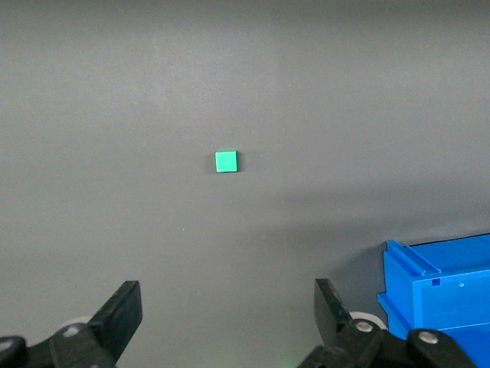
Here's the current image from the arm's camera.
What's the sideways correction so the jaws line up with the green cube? 2.8 cm left
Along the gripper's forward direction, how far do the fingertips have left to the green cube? 39.5 cm
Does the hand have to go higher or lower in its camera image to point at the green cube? Up
